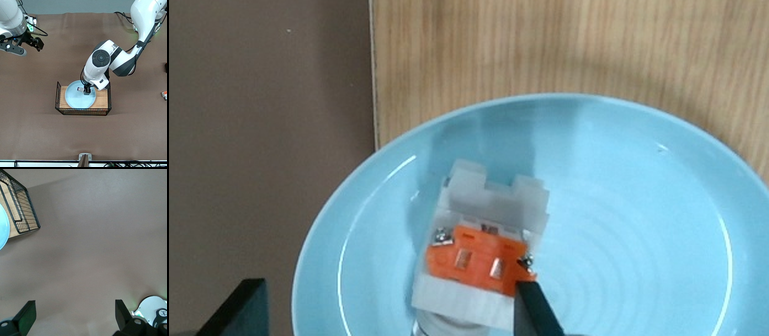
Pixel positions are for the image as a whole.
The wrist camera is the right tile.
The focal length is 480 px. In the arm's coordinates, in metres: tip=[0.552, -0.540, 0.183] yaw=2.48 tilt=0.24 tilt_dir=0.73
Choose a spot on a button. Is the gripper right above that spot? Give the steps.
Button: at (477, 265)
Spot straight below the gripper: (397, 262)
Gap right in the image ≈ 0.030 m
Gap up in the image ≈ 0.018 m
Image right, in the arm's axes = (cos(yaw), sin(yaw)) = (cos(2.48), sin(2.48)) = (-0.789, 0.614)
Image up, in the arm's axes = (-sin(yaw), cos(yaw)) = (-0.614, -0.789)
Move = gap right × image right + gap up × image up = 0.030 × (-0.789, 0.614) + 0.018 × (-0.614, -0.789) = (-0.035, 0.004) m
Target = tip + move = (0.552, -0.540) + (-0.035, 0.004) = (0.517, -0.536) m
Distance to move = √((-0.035)² + 0.004²) = 0.035 m
Lined up (within 0.02 m)? 0.035 ≥ 0.02, so no
